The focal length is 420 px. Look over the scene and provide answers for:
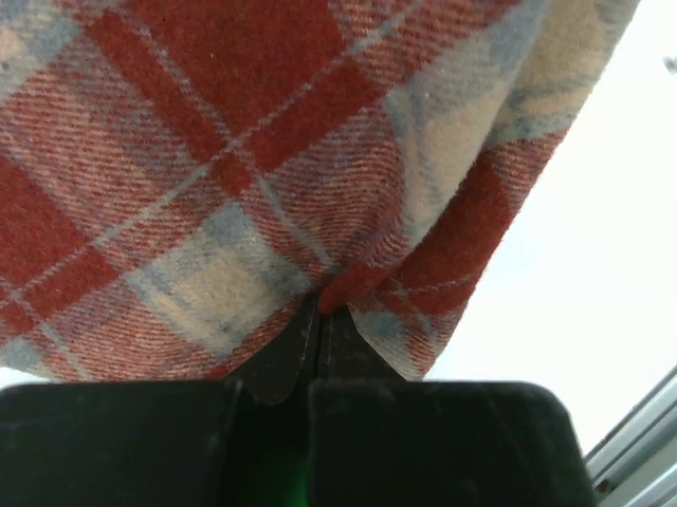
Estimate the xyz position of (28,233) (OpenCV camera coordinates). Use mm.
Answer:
(-85, -7, 111)

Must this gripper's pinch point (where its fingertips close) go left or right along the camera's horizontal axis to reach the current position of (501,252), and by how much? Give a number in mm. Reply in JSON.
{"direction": "right", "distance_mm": 59}

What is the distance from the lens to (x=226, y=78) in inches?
3.63

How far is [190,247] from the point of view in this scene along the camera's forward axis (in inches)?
4.46

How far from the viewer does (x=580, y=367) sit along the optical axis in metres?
0.16

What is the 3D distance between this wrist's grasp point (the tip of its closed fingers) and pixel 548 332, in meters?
0.08

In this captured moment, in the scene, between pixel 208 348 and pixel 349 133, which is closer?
pixel 349 133

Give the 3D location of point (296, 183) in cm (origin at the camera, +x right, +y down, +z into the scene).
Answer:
(-1.1, -1.9, 10.4)

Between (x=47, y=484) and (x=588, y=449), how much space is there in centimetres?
22.8

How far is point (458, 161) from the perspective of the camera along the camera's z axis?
0.10 m

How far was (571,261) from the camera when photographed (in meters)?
0.14

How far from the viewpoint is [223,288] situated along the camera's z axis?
120mm

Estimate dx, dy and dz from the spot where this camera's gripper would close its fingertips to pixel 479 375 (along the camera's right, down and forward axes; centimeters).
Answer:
(6.2, 3.1, 1.9)

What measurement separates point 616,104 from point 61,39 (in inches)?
5.36

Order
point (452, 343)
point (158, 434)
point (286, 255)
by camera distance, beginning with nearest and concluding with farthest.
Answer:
point (158, 434), point (286, 255), point (452, 343)

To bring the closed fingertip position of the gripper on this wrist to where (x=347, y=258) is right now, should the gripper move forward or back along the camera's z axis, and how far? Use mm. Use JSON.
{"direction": "back", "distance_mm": 32}

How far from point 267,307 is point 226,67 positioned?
6.8 cm

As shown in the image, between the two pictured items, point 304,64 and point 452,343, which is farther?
point 452,343

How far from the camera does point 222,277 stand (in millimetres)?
118

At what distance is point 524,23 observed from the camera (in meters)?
0.08

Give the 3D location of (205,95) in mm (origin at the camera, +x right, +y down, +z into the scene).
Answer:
(-31, -38, 94)

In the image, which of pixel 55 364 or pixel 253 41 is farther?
pixel 55 364

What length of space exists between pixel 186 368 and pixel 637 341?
0.16 meters

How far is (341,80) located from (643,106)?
83 mm

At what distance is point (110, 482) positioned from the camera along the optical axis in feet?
0.10

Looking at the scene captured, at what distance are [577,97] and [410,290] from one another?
63 mm

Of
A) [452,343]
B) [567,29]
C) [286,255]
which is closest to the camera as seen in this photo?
[567,29]
